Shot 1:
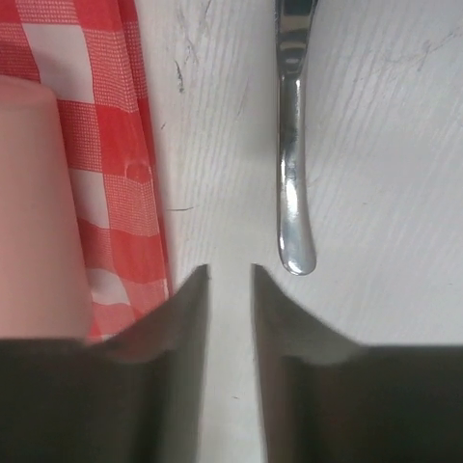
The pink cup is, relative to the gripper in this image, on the left.
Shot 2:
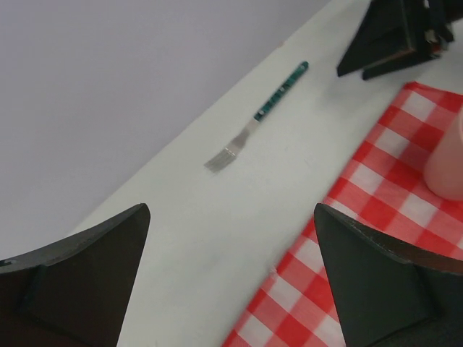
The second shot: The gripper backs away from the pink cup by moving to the left.
